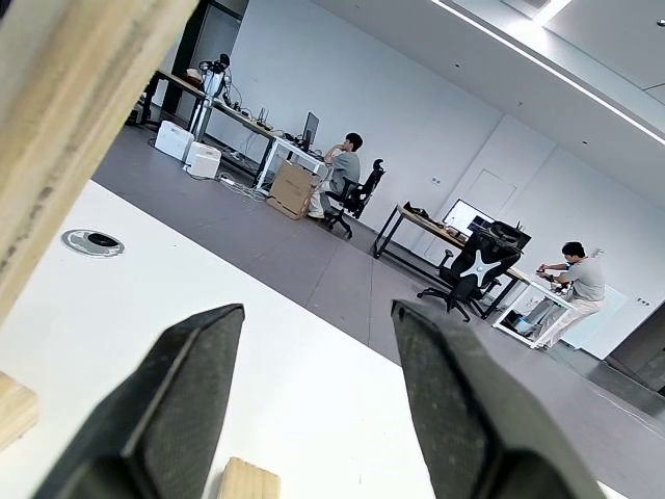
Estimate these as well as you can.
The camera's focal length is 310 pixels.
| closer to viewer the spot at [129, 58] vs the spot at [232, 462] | The spot at [129, 58]. |
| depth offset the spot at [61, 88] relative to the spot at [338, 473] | -17.1 cm. |
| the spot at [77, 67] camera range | 7.9 cm. |
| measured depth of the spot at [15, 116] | 7.8 cm. |
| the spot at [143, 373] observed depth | 6.2 cm. |
